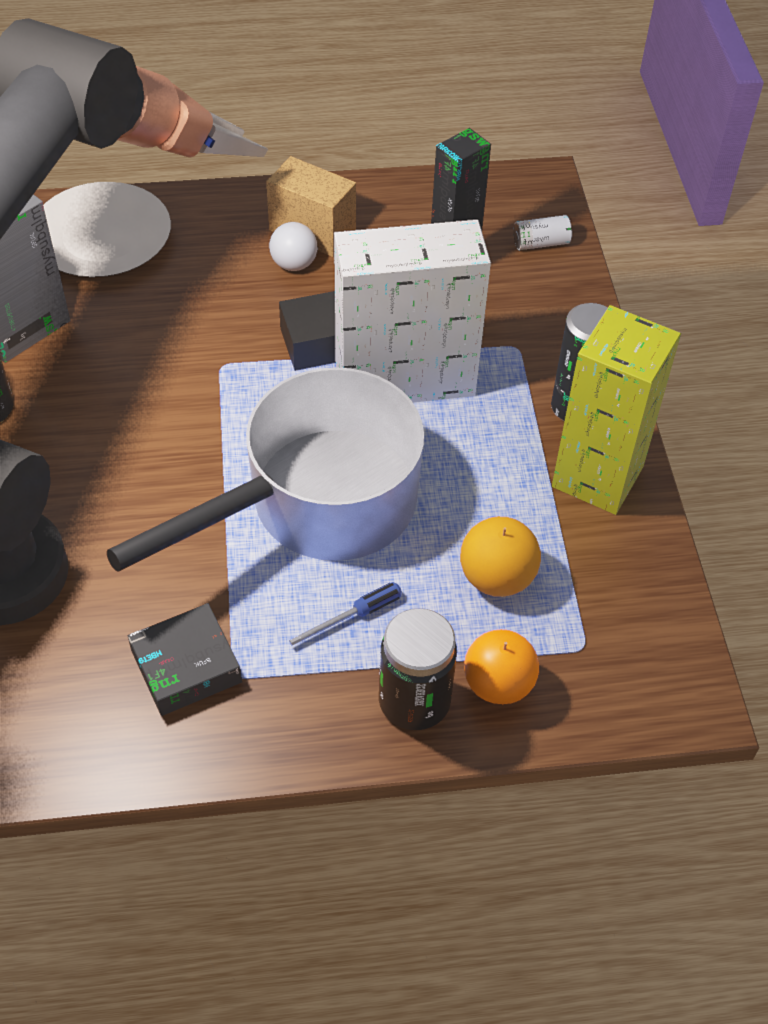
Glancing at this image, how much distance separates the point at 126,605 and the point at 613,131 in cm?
184.8

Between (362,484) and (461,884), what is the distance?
69.3 centimetres

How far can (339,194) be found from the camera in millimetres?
1524

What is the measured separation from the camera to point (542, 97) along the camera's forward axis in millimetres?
2811

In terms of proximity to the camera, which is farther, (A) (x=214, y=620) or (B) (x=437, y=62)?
(B) (x=437, y=62)

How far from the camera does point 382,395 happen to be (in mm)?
1344

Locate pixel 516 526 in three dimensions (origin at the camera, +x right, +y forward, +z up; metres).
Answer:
(0.124, 1.260, -0.014)

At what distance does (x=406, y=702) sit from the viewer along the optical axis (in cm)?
116.4

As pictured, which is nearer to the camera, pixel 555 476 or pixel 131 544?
pixel 131 544

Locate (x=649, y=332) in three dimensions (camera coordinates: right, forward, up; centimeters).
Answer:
(24.3, 123.4, 16.5)

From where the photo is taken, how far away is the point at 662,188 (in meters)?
2.648

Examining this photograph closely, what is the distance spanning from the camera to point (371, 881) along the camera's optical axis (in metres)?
1.799

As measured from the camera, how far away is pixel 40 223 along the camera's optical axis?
1.378 meters

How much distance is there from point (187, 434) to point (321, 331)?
180 mm

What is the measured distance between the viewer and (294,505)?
1.252 meters

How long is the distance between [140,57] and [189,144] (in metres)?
1.671

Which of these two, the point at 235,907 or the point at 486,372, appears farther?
the point at 235,907
